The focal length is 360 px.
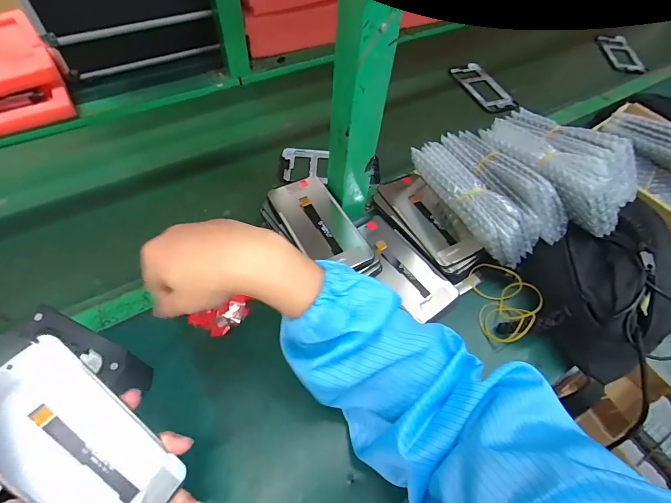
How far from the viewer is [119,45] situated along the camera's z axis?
66.1cm

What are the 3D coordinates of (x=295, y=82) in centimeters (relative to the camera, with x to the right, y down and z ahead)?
(-7.9, -33.7, 71.7)

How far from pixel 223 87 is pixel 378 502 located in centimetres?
70.0

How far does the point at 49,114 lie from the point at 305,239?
19.98 inches

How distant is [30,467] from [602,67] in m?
1.14

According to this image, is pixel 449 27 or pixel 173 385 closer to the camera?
pixel 173 385

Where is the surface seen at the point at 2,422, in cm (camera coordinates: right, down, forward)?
(-21.8, 11.2, 23.5)

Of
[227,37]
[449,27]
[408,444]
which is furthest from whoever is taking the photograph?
[449,27]

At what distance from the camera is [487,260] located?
467 mm

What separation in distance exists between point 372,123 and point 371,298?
0.20 m

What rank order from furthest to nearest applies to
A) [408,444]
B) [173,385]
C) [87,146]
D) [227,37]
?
[227,37], [87,146], [173,385], [408,444]

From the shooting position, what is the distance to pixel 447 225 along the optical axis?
506mm

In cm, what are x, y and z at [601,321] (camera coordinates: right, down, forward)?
(28.6, 7.5, 38.8)

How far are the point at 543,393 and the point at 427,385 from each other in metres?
0.09

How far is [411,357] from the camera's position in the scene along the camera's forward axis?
29.2 centimetres

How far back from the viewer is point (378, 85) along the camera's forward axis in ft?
1.13

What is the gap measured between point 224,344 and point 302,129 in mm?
408

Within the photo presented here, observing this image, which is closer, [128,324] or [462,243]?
[128,324]

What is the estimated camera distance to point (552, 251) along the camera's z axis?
1.453 ft

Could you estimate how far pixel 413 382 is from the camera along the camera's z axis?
0.29 meters

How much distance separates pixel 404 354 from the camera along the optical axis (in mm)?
288

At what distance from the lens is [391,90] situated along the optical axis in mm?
708

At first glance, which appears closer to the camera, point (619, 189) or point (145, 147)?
point (619, 189)
